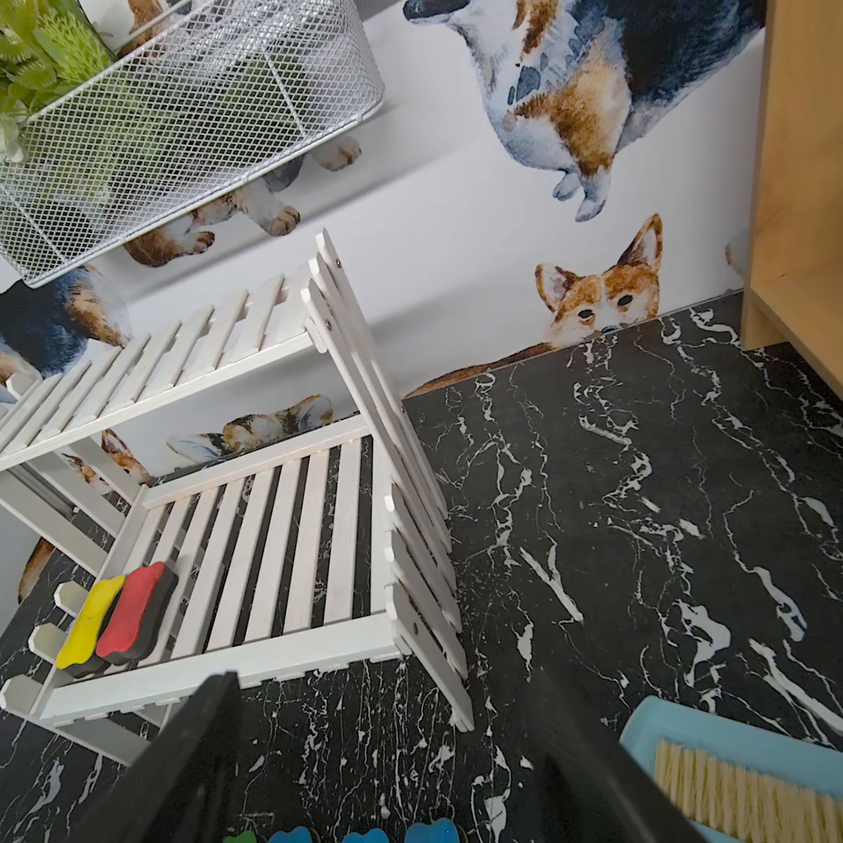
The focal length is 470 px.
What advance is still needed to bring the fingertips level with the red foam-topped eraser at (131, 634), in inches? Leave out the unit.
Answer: 7.2
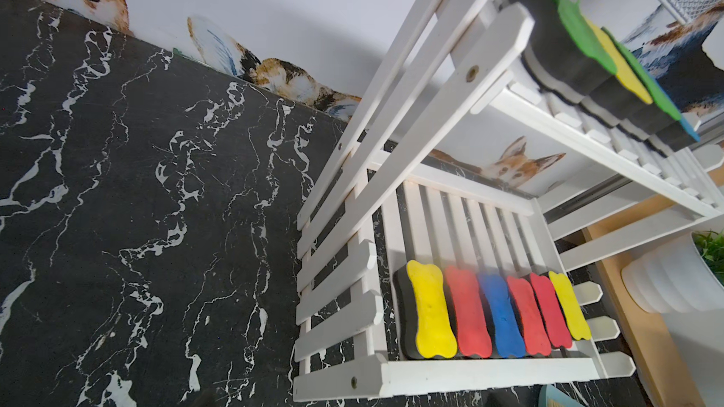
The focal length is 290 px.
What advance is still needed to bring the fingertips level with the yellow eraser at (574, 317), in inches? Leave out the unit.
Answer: 6.6
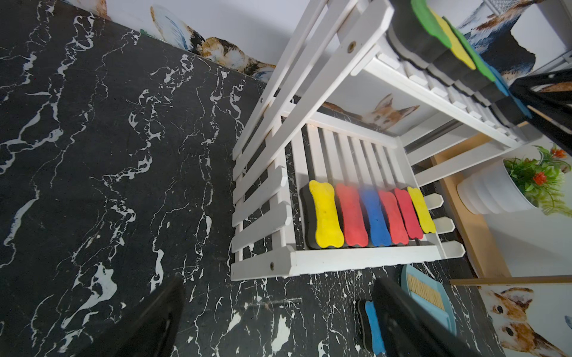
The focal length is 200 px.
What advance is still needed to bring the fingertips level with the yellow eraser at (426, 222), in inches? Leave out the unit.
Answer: 6.8
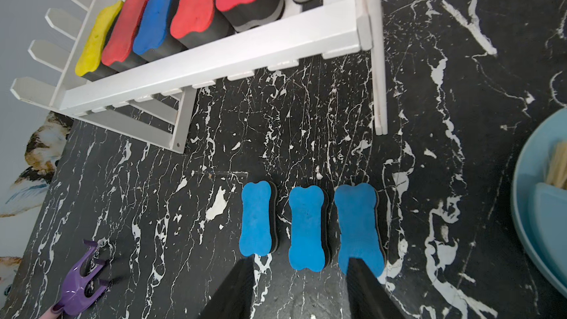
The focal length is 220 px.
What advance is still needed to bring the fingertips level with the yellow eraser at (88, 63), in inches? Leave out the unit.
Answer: 5.2
